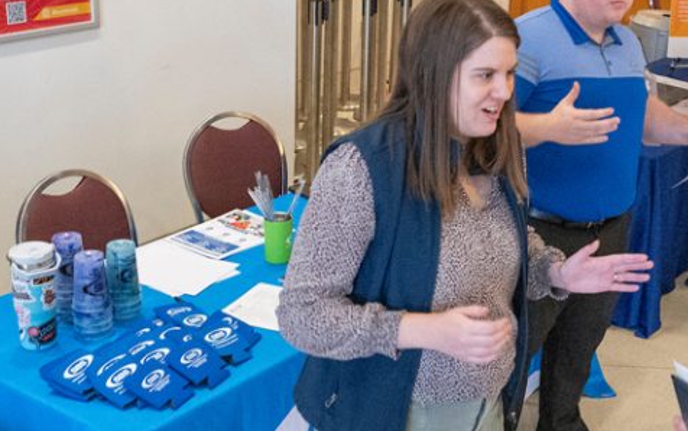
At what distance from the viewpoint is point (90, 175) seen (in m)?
3.14

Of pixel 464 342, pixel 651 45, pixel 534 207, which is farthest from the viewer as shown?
pixel 651 45

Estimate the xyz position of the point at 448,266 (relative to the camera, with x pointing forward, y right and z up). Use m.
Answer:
(1.78, 0.18, -0.09)

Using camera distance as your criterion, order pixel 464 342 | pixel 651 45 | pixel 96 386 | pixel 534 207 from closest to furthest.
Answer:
pixel 464 342, pixel 96 386, pixel 534 207, pixel 651 45

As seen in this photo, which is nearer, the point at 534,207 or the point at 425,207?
the point at 425,207

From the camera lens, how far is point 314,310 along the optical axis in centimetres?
171

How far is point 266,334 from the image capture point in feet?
8.16

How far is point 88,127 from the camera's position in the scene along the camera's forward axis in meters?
4.18

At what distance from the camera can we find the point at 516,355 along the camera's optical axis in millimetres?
2042

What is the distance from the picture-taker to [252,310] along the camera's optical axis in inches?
102

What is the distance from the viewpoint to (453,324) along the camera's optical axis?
5.40 feet

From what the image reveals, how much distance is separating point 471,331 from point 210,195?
212cm

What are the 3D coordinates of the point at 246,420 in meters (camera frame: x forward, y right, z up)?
(2.31, -0.22, -0.46)

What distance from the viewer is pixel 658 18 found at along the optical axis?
5724mm

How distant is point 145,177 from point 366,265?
2.85 meters

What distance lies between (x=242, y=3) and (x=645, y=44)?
2310 millimetres

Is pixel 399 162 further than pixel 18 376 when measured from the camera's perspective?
No

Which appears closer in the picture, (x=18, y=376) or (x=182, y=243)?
(x=18, y=376)

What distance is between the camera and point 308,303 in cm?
172

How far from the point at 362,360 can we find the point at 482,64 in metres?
0.56

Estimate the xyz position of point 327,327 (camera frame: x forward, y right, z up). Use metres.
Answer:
(1.70, -0.03, -0.19)

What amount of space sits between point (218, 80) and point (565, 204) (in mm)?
2252

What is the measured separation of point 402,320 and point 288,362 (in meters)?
0.73
